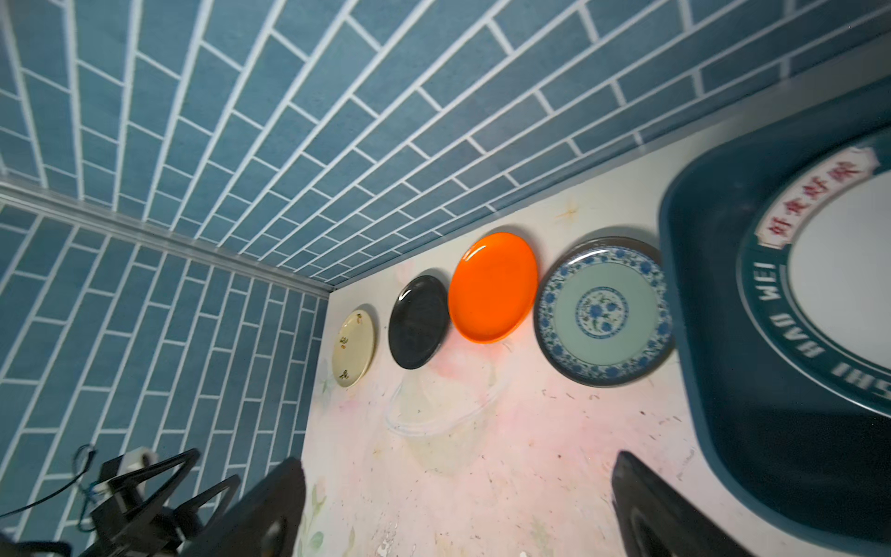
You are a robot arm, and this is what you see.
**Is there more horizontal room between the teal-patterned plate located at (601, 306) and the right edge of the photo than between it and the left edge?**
no

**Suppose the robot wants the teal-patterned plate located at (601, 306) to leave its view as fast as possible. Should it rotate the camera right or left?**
left

